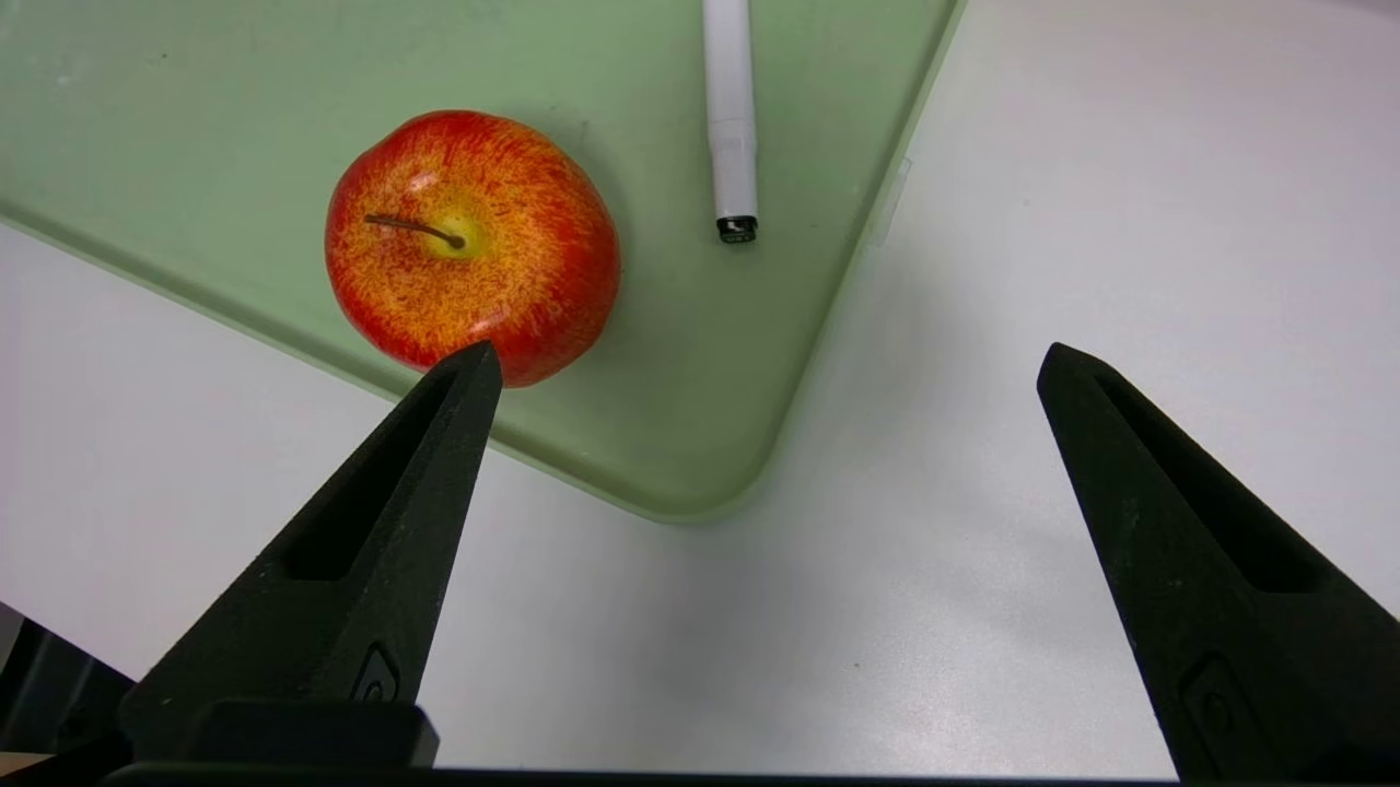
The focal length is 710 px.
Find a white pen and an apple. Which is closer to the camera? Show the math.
White pen: pixel (736, 94), depth ≈ 22.7 cm
Apple: pixel (474, 258), depth ≈ 18.6 cm
Comparison: 18.6 < 22.7
Answer: apple
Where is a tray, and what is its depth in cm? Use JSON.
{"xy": [197, 110], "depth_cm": 28.1}
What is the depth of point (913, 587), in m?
0.223
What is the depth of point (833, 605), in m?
0.227
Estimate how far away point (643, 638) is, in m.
0.237
